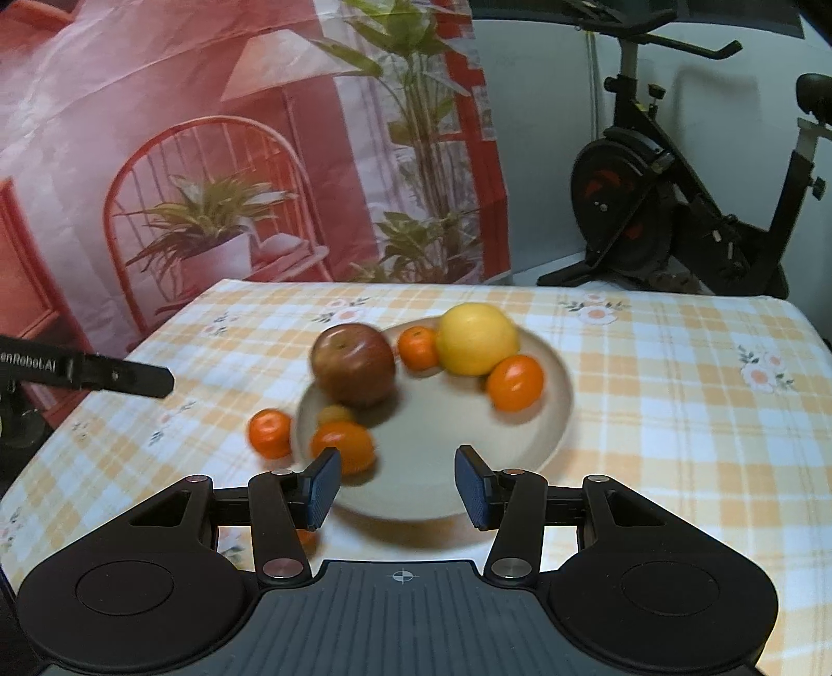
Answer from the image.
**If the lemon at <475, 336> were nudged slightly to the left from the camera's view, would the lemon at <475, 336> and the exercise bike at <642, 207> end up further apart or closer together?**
further apart

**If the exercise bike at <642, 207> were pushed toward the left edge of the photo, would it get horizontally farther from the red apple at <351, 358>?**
no

